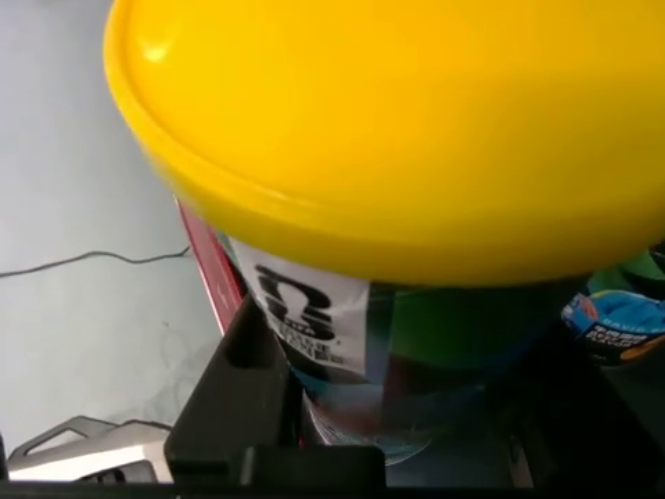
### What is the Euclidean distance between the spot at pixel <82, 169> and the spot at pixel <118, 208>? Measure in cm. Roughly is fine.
20 cm.

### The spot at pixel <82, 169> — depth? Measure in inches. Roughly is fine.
59 in.

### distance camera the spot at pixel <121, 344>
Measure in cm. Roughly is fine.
125 cm.

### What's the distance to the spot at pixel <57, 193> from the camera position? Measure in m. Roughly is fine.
1.47 m.

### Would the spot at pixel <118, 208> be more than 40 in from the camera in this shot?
Yes.

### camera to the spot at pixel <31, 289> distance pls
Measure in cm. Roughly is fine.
135 cm.

